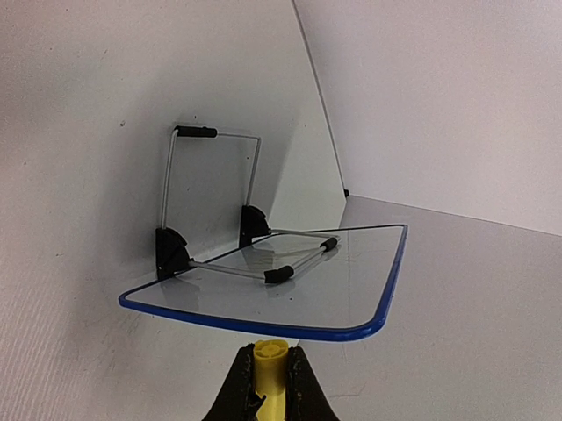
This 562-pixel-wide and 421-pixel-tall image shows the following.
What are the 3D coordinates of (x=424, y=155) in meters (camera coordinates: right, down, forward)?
(0.400, -0.131, 0.718)

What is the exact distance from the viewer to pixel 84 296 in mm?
211

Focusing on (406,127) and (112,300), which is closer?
(112,300)

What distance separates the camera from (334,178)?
81.4 cm

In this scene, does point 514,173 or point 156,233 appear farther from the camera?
point 514,173

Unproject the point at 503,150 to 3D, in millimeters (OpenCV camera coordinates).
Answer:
(556, -132, 568)

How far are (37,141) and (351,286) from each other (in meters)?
0.24

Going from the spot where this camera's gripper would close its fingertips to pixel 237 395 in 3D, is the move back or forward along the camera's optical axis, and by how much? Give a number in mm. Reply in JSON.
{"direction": "back", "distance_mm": 30}

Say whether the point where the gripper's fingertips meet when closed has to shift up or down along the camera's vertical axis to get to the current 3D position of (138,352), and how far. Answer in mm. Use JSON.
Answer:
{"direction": "down", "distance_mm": 106}

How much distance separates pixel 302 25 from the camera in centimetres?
52.2

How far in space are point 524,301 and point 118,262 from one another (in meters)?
1.02

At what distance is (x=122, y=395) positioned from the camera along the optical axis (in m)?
0.25

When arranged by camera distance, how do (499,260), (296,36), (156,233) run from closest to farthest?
(156,233) < (296,36) < (499,260)

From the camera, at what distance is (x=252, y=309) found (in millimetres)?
175

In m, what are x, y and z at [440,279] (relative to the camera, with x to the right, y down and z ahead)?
(0.509, 0.227, 0.797)

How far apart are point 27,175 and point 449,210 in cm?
103.7

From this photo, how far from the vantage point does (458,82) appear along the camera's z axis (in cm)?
48.7

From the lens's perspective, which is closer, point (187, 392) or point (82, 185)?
point (82, 185)

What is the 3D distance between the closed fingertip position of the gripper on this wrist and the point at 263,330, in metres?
0.06

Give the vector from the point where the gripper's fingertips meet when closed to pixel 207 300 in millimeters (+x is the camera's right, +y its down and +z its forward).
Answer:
(-47, 15, 107)

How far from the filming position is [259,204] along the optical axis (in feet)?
1.50

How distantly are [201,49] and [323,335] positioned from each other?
29.3 centimetres

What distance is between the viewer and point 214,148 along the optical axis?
34.0cm

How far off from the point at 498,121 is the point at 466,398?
729 millimetres

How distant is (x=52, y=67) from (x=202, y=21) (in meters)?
0.17

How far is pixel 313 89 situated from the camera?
0.58 m

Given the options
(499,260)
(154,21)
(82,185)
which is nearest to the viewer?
(82,185)
